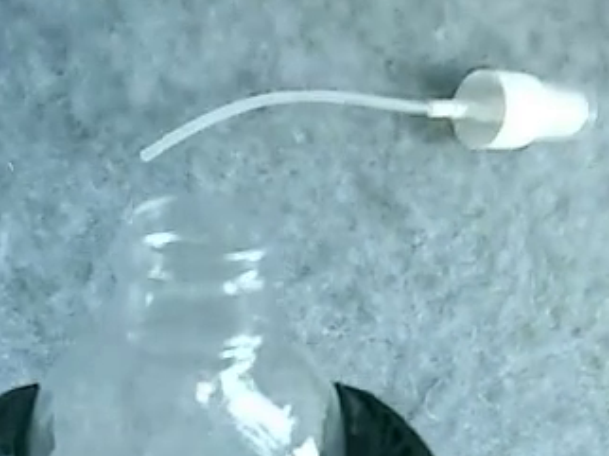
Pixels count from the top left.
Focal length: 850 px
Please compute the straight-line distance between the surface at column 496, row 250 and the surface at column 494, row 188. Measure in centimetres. 2.0 cm
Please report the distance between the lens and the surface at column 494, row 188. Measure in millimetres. 272 mm
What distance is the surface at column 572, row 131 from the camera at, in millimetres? 280 mm
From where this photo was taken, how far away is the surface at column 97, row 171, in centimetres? 21.3 cm
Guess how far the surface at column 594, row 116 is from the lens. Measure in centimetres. 28.4 cm
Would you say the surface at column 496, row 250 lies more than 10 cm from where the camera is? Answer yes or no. yes
